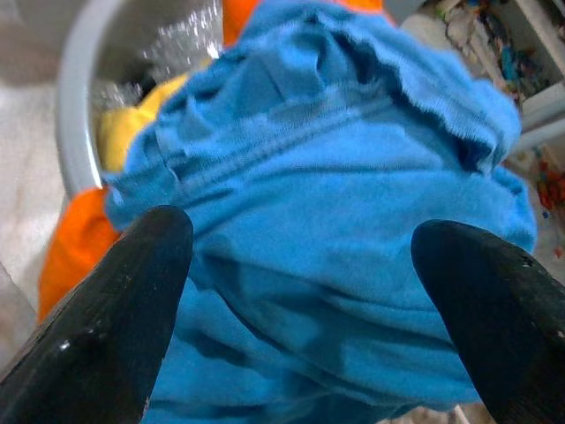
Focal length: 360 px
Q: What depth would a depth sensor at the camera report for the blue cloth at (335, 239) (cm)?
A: 14.2 cm
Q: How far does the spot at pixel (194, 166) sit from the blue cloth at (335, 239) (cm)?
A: 6.5 cm
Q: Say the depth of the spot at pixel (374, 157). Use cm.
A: 15.5 cm
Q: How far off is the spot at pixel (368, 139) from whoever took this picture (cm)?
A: 15.7 cm
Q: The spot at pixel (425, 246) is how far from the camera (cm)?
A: 10.1 cm
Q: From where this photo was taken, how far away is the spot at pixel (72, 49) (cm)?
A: 18.2 cm
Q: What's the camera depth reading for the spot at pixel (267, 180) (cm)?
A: 14.7 cm
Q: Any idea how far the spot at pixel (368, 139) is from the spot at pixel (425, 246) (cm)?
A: 7.0 cm
